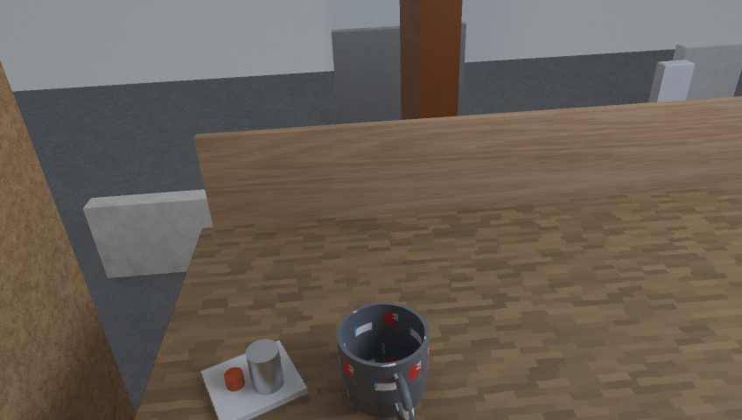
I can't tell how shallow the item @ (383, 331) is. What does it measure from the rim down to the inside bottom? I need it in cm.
8
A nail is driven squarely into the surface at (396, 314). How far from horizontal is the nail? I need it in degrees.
0
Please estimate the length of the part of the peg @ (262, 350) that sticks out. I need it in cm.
5
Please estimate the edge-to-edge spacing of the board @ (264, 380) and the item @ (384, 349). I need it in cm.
4
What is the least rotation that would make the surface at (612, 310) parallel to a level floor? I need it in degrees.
0
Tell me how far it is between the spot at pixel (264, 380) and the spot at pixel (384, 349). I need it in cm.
14
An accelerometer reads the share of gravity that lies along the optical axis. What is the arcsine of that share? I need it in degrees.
30
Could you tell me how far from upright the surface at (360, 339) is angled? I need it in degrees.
3
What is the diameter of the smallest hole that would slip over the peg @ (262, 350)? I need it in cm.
4
